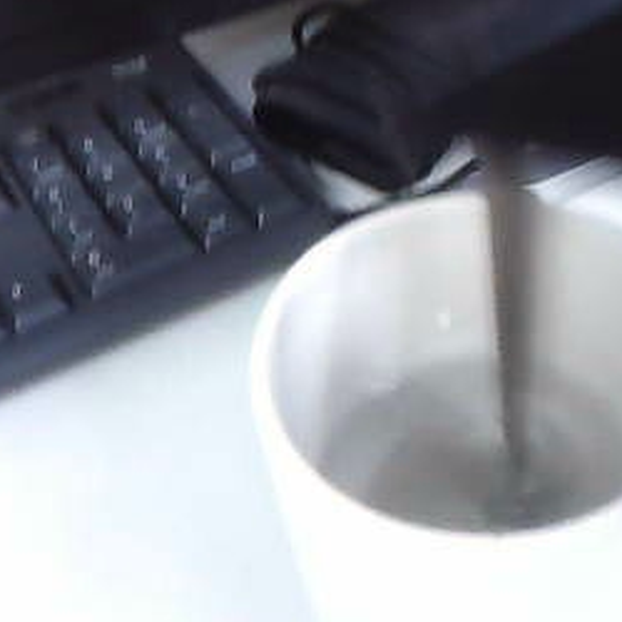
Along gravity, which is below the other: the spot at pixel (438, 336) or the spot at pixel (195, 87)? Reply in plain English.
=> The spot at pixel (195, 87) is lower.
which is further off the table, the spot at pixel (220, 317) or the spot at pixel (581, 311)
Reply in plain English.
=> The spot at pixel (581, 311) is higher.
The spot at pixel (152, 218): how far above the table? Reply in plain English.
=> Its height is 0.026 metres.
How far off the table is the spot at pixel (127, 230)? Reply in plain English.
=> It's 0.026 metres up.
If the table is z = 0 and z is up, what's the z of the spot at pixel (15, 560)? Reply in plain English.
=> It's 0.000 metres up.
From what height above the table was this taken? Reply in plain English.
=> It's 0.279 metres up.
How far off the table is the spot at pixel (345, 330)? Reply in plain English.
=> Its height is 0.103 metres.
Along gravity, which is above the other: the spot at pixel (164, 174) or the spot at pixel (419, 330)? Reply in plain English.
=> It's the spot at pixel (419, 330).
